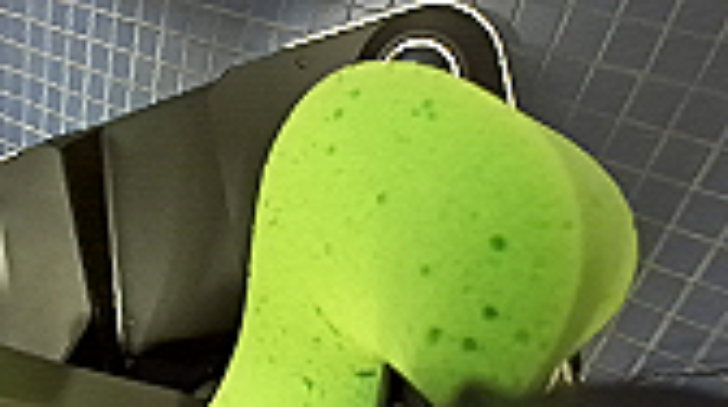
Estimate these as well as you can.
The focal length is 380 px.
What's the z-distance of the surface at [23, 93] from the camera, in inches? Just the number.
30.5
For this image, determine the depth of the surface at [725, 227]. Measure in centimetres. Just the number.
44.1
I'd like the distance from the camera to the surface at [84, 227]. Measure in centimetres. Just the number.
39.8
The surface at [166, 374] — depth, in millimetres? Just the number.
365
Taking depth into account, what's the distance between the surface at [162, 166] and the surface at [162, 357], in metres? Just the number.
0.198
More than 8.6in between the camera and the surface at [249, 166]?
Yes.
